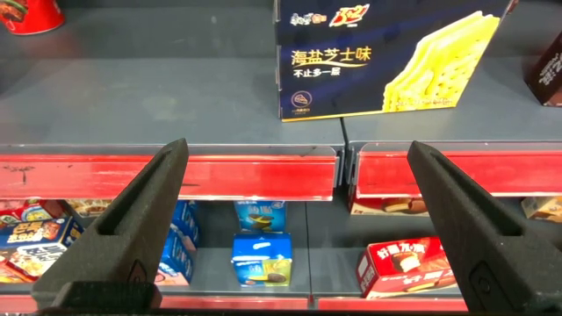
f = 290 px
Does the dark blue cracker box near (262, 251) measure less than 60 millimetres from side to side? No
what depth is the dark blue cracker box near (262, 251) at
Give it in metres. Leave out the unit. 0.462
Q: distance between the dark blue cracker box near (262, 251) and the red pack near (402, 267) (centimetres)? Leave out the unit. 22.8
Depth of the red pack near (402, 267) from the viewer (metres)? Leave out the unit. 0.462
